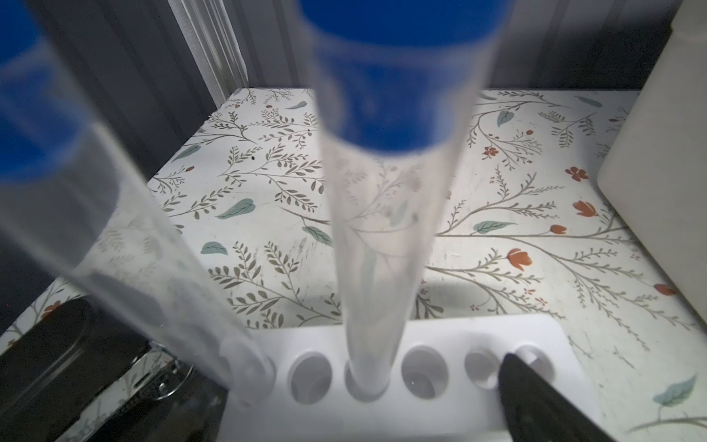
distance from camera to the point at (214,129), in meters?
Estimated at 0.324 m.
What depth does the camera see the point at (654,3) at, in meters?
Looks like 0.275 m.
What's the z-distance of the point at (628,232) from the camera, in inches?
Roughly 7.2 in from the viewpoint.
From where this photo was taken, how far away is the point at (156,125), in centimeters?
It's 32.8 cm away.
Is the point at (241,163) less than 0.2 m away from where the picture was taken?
No
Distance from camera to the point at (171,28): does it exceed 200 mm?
Yes
